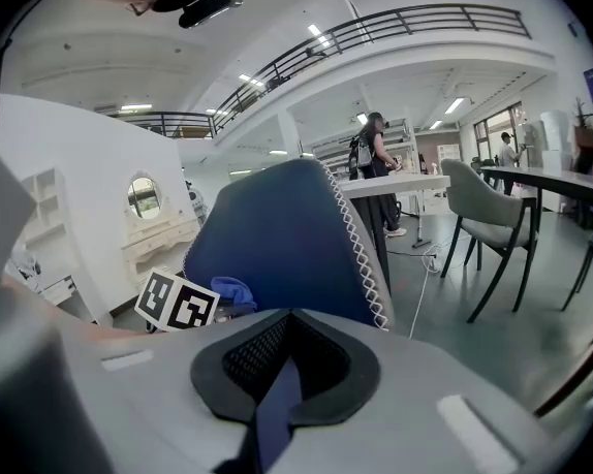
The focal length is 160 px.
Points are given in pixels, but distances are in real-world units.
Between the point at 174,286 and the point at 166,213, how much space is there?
2.304 metres

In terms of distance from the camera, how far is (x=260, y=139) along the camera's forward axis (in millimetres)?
4345

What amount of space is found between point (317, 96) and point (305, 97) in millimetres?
225

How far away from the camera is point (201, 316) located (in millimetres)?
170

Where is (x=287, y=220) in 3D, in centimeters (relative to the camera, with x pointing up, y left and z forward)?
(2.2, 1.2, 20.8)

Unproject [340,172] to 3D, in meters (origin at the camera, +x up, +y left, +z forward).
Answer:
(1.231, -0.845, 2.838)

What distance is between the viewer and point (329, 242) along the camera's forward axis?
0.165 metres

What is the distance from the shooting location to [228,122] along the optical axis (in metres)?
3.687

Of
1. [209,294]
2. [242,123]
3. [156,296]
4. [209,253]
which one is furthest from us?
[242,123]

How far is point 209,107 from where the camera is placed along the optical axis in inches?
138.67

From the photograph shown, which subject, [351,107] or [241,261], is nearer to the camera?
[241,261]

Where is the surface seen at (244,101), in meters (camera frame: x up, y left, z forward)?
(3.419, 1.296, 3.112)

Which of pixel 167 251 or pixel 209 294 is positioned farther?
pixel 167 251

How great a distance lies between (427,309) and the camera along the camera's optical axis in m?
0.719

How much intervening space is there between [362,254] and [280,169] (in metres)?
0.180

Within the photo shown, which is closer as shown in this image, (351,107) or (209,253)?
(209,253)

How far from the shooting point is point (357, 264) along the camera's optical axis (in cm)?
13.3

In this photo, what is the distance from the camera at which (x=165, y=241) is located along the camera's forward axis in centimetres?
135.1

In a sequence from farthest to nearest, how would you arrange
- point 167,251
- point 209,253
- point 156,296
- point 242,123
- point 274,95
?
point 242,123, point 274,95, point 167,251, point 209,253, point 156,296

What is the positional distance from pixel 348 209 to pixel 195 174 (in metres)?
5.918

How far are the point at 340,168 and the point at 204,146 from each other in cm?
365.6

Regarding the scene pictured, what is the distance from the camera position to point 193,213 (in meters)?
2.102

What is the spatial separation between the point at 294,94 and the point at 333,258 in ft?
11.109
